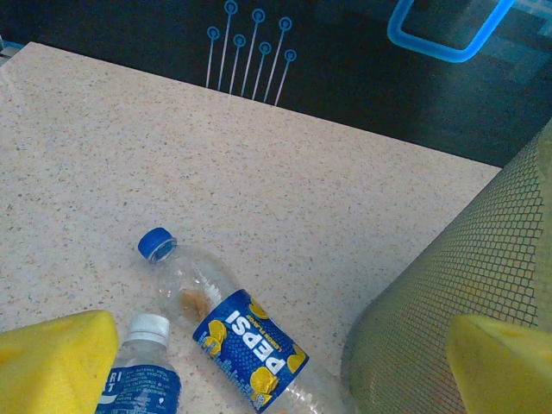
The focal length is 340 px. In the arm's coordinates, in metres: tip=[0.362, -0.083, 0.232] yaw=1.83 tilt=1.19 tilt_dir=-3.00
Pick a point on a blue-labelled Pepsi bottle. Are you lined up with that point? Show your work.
Blue-labelled Pepsi bottle: pixel (246, 341)
Spot straight below the gripper: below the picture
Offset right in the picture ≈ 0.021 m
Offset up in the picture ≈ 0.050 m
Picture right, in the arm's axes = (cos(yaw), sin(yaw)) = (cos(1.83), sin(1.83)) = (-0.256, 0.967)
Picture up, in the arm's axes = (-sin(yaw), cos(yaw)) = (-0.967, -0.256)
Move = offset right × picture right + offset up × picture up = 0.021 × (-0.256, 0.967) + 0.050 × (-0.967, -0.256) = (-0.054, 0.008) m
Target = tip + move = (0.362, -0.083) + (-0.054, 0.008) = (0.308, -0.075) m
Distance to move = √((-0.054)² + 0.008²) = 0.055 m
Lined up (within 0.02 m)? 0.055 ≥ 0.02, so no
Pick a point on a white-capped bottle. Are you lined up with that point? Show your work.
White-capped bottle: pixel (142, 375)
Spot straight below the gripper: below the picture
Offset right in the picture ≈ -0.046 m
Offset up in the picture ≈ 0.021 m
Picture right, in the arm's axes = (cos(yaw), sin(yaw)) = (cos(1.83), sin(1.83)) = (-0.256, 0.967)
Picture up, in the arm's axes = (-sin(yaw), cos(yaw)) = (-0.967, -0.256)
Move = offset right × picture right + offset up × picture up = -0.046 × (-0.256, 0.967) + 0.021 × (-0.967, -0.256) = (-0.009, -0.050) m
Target = tip + move = (0.362, -0.083) + (-0.009, -0.050) = (0.353, -0.133) m
Distance to move = √((-0.009)² + (-0.050)²) = 0.051 m
Lined up (within 0.02 m)? 0.051 ≥ 0.02, so no
